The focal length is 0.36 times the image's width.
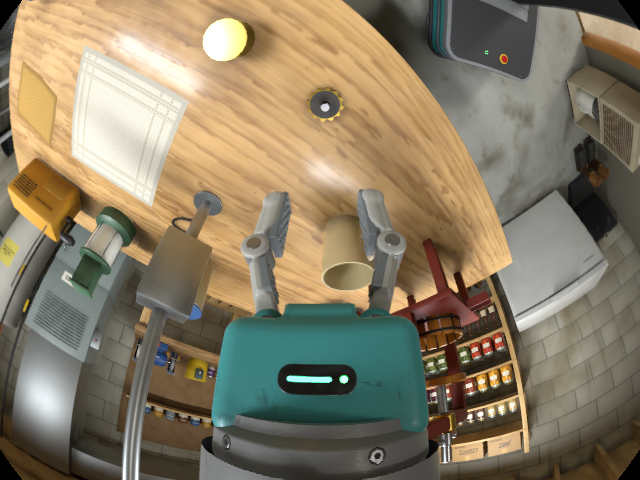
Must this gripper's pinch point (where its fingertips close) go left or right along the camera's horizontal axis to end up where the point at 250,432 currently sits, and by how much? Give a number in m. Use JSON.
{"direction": "left", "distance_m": 0.017}

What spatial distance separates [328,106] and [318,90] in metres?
0.03

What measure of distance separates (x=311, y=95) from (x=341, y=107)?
4.2 cm

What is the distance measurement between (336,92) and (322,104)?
0.03m

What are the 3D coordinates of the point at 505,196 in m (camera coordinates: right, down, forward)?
(1.452, -0.340, 1.373)

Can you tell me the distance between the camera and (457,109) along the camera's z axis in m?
0.97

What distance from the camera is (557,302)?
0.98 meters

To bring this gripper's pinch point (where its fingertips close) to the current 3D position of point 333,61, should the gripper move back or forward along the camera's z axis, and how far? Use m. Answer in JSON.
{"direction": "forward", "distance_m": 0.103}

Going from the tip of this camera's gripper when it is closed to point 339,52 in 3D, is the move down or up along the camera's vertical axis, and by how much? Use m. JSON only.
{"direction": "up", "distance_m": 0.212}

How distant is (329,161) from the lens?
0.34m

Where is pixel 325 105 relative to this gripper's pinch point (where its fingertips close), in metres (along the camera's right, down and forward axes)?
(0.005, -0.151, 0.132)

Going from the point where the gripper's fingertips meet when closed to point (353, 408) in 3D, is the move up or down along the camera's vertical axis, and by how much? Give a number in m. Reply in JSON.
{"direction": "down", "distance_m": 0.053}

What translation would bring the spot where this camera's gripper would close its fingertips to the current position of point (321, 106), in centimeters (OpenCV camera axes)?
(0.0, -15.1, 13.3)

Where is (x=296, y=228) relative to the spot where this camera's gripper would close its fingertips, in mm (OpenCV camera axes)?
(-47, -8, 325)

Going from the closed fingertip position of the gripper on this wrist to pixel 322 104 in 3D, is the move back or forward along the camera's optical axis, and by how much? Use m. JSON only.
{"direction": "forward", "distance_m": 0.131}

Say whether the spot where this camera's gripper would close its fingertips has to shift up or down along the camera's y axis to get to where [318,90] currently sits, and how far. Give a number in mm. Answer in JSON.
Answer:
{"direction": "up", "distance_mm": 173}

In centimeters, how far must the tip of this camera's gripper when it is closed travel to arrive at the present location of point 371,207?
2.6

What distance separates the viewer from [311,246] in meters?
0.48

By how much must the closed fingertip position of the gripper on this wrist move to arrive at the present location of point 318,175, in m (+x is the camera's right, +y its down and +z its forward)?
(-0.004, -0.087, 0.235)

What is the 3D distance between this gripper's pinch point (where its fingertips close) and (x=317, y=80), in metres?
0.22
